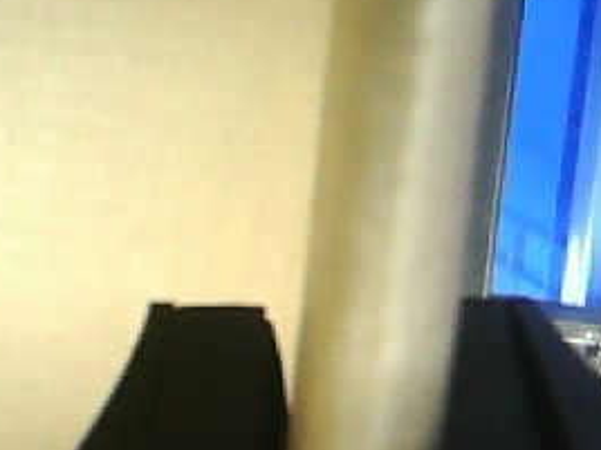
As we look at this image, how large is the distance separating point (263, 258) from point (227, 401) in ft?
0.74

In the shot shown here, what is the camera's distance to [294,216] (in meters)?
0.32

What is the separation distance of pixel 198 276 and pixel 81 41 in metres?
0.07

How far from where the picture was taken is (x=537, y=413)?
3.71 inches

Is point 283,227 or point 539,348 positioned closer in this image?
point 539,348

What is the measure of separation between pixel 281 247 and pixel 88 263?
0.179 feet

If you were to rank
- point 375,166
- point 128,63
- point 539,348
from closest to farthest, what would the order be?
1. point 375,166
2. point 539,348
3. point 128,63

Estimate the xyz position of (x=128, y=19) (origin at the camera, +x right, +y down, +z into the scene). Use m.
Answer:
(-0.048, -0.057, 0.302)

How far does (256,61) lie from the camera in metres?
0.31

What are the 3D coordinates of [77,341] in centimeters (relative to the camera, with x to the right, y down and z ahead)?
(-6.4, 3.3, 32.5)

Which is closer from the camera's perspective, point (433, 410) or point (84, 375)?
point (433, 410)

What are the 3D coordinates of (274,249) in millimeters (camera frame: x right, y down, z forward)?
(-7, 7, 319)

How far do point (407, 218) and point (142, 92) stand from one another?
0.24 metres

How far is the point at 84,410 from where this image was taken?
1.075ft

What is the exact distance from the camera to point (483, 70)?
2.94 inches

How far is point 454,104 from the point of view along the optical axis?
74 millimetres

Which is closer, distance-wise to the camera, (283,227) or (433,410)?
(433,410)

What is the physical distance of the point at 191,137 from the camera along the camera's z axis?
0.31 m

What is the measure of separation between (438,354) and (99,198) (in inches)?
9.47

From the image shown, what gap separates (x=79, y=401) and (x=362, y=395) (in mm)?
258

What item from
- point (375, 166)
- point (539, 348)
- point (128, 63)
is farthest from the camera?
point (128, 63)

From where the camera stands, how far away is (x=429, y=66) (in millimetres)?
73

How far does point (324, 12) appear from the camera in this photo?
30.7 centimetres
